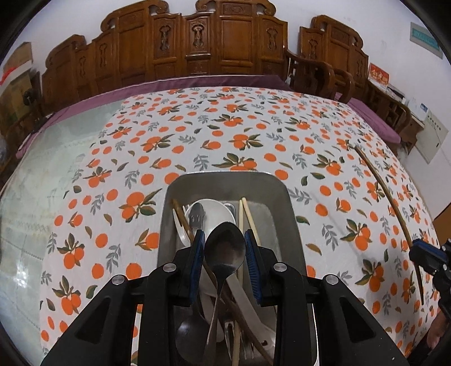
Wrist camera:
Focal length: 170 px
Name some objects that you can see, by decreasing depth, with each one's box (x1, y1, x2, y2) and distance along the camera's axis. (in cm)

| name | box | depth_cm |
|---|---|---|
| carved wooden armchair | [285, 49, 354, 103] | 68.0 |
| metal tray | [158, 171, 317, 366] | 20.6 |
| orange print tablecloth | [40, 87, 438, 353] | 19.4 |

